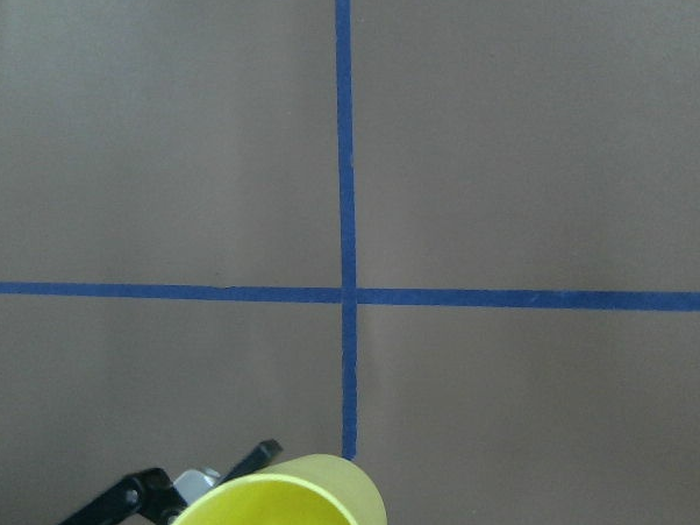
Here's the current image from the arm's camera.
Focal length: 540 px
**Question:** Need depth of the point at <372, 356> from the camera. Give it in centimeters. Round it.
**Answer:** 34cm

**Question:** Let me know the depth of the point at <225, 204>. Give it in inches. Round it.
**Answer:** 14in

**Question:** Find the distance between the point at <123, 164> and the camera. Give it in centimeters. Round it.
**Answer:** 39cm

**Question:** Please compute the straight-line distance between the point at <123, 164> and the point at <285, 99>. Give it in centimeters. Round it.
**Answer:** 13cm

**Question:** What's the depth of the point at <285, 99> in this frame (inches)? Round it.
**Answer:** 14in

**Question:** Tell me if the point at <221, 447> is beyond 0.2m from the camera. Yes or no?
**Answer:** yes

